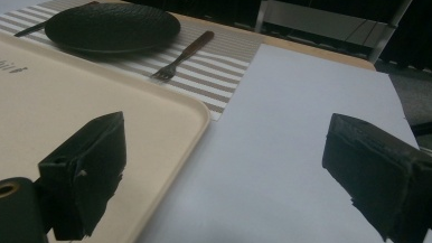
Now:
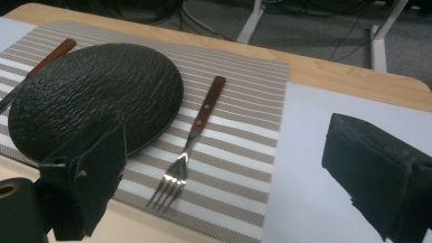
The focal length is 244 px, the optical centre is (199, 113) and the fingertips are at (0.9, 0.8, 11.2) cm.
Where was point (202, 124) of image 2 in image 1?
[190, 53]
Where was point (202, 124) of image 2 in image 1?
[190, 53]
